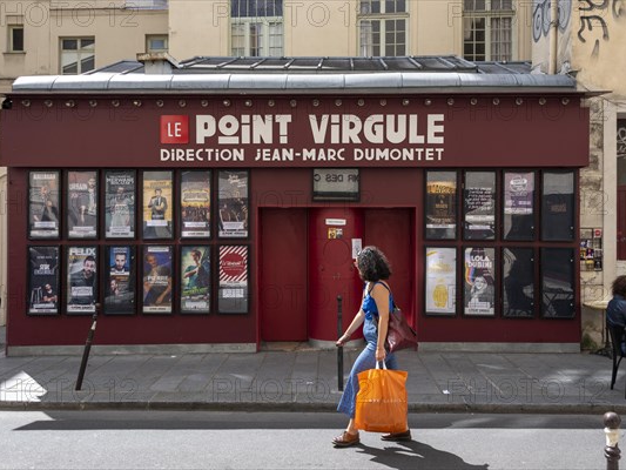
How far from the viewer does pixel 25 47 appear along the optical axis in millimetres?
21721

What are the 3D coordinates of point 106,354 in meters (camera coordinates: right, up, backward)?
(-3.56, -2.05, -11.71)

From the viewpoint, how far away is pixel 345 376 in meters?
9.87

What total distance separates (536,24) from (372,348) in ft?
30.5

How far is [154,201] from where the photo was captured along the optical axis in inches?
465

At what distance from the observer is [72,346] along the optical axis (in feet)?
38.6

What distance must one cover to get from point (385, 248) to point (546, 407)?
481 centimetres

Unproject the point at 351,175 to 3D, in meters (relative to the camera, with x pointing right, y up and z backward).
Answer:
(0.67, 1.03, -11.72)

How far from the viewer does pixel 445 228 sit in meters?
11.7

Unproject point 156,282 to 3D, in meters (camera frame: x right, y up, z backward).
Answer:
(-2.71, -0.83, -11.79)

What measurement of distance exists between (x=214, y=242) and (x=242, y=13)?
281 inches

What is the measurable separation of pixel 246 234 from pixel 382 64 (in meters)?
4.83

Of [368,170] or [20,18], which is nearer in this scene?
[368,170]

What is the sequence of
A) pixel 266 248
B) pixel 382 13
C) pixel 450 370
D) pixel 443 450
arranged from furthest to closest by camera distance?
pixel 382 13 > pixel 266 248 > pixel 450 370 > pixel 443 450

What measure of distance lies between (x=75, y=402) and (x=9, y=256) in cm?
428

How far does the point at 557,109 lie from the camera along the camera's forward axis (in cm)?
1144

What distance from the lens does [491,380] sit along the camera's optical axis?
9.56 meters

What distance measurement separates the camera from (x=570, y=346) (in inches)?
455

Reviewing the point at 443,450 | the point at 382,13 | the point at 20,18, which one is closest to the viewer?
the point at 443,450

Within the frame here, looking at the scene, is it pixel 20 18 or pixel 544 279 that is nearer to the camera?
pixel 544 279

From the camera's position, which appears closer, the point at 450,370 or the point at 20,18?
the point at 450,370

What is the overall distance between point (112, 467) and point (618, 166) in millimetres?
10379

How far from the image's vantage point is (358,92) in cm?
1150
